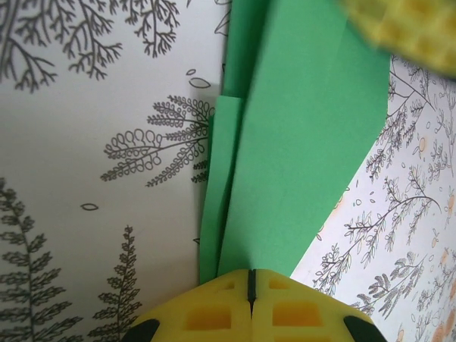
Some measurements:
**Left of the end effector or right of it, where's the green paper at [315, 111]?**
Compared with the jaws, the green paper at [315, 111] is off to the right.

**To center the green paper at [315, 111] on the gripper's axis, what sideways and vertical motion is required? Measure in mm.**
The in-plane displacement from the gripper axis to the green paper at [315, 111] amounts to 21 mm right and 48 mm up.

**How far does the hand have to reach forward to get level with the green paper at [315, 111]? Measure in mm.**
The approach depth from the fingertips to the green paper at [315, 111] is about 28 mm.

